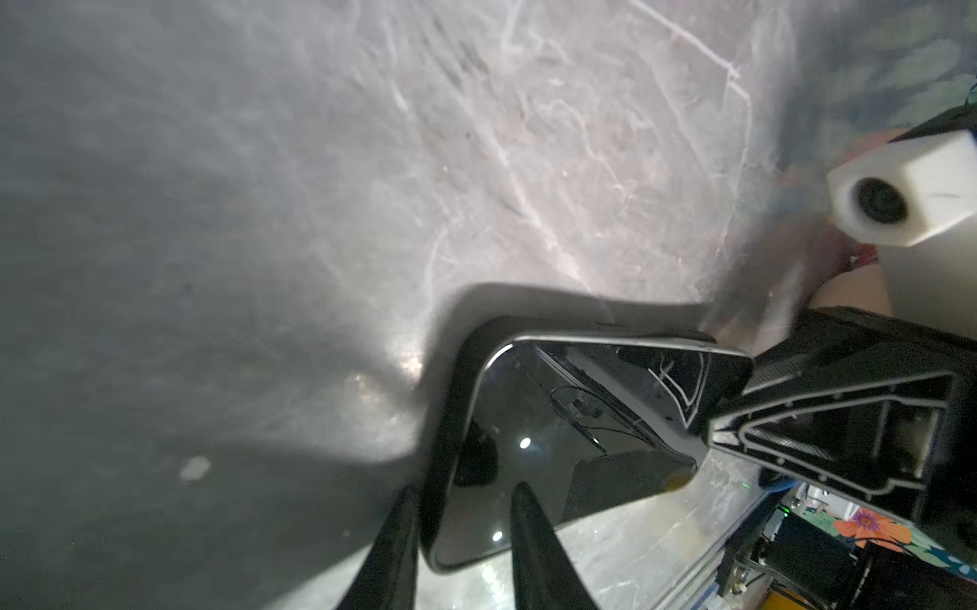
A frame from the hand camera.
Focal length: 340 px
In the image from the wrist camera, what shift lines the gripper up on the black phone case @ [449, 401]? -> left by 0.5 cm, up by 2.6 cm
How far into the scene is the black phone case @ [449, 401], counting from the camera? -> 9.2 cm
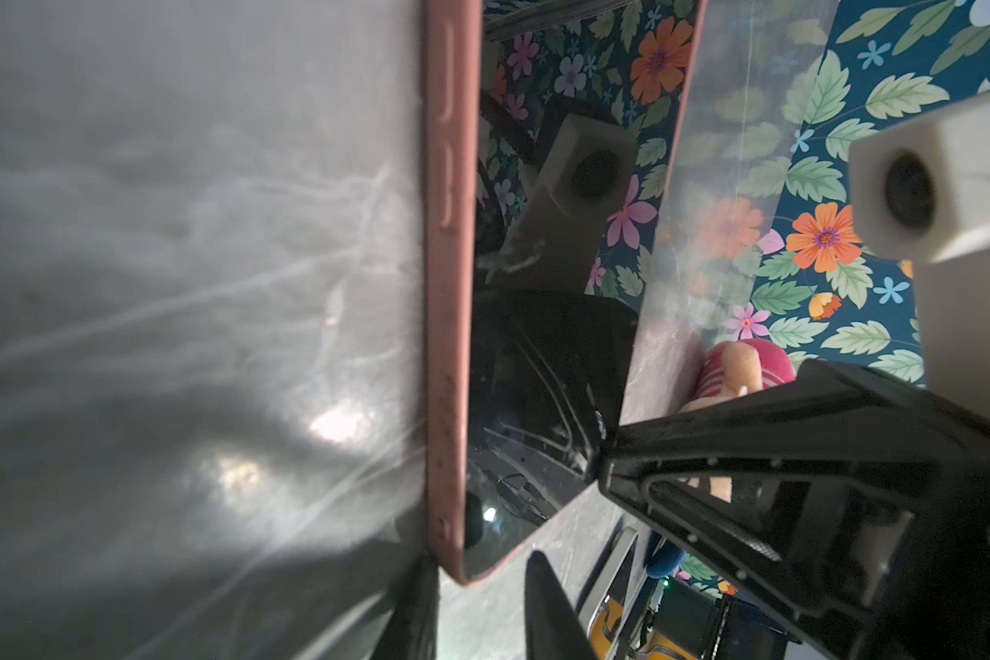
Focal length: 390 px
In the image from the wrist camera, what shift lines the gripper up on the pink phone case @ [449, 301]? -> left by 0.6 cm, up by 6.4 cm
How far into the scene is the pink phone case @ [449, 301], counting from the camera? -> 6.9 cm
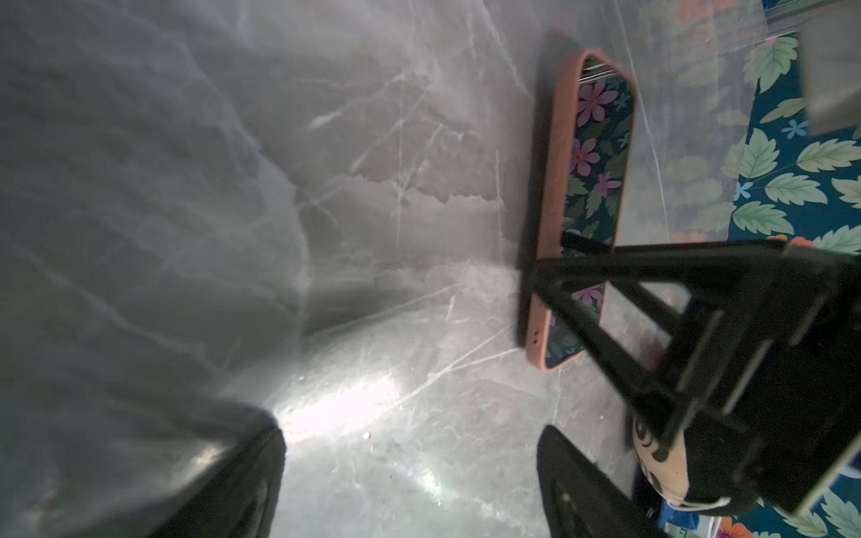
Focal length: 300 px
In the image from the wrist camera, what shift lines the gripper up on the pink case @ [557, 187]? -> right by 7.6 cm, up by 5.5 cm
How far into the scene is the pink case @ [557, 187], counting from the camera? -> 15.5 cm
